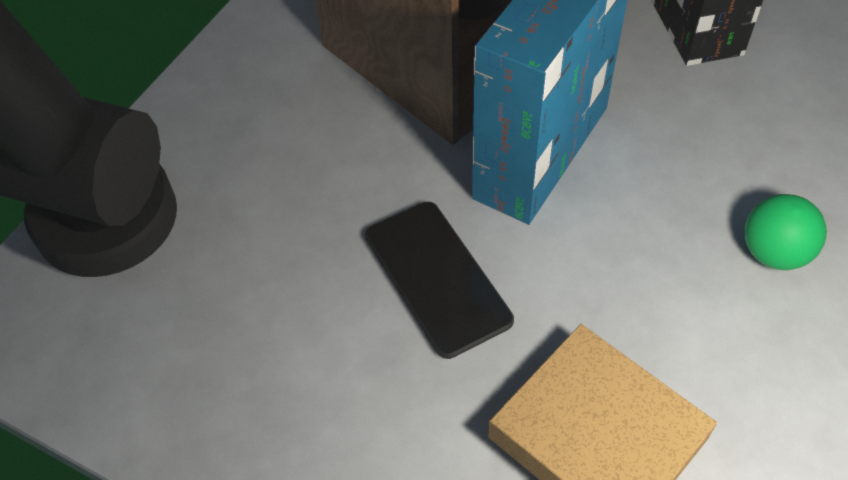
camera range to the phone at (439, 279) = 0.82 m
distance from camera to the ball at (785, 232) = 0.78 m
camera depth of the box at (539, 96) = 0.72 m
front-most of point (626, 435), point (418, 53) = point (626, 435)
